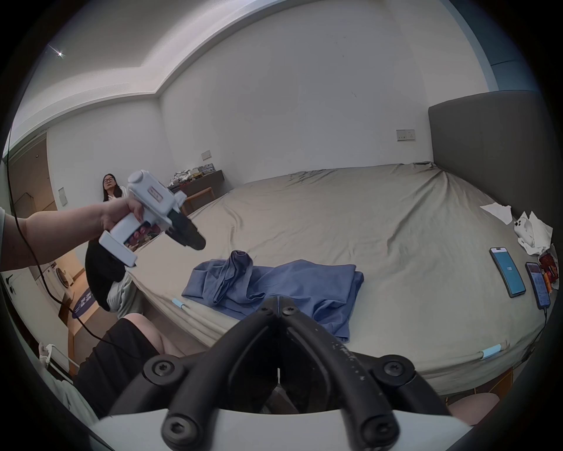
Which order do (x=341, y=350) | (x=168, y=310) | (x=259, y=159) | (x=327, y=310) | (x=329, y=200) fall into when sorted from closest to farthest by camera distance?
(x=341, y=350)
(x=327, y=310)
(x=168, y=310)
(x=329, y=200)
(x=259, y=159)

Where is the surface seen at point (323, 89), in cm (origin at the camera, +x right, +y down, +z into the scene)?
(36.0, -117.4, 109.8)

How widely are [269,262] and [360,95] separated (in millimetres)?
1482

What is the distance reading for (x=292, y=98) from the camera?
1230 mm

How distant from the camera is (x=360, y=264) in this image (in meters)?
0.360

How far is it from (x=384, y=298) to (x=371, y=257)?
124 millimetres

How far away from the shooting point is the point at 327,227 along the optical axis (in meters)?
0.544

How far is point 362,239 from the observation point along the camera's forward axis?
0.437m

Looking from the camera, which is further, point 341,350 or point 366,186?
point 366,186

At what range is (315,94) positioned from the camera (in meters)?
1.143

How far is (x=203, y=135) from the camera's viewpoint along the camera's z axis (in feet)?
5.779

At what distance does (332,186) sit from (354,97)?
88.9cm

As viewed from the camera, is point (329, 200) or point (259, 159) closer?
point (329, 200)

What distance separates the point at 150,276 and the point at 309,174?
4.435 ft

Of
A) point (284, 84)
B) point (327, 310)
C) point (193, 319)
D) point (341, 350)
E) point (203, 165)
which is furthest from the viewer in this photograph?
point (203, 165)

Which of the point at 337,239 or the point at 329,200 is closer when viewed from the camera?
the point at 337,239

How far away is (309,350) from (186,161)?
263.9 cm

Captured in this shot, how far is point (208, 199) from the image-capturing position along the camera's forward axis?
1.717m

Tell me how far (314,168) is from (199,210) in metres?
1.103

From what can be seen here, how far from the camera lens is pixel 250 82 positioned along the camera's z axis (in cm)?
125.4

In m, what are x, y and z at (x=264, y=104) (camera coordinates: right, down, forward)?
(-0.166, -1.187, 1.341)

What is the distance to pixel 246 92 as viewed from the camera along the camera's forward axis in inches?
52.08

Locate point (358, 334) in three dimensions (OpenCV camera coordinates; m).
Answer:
(0.128, 0.180, 0.218)
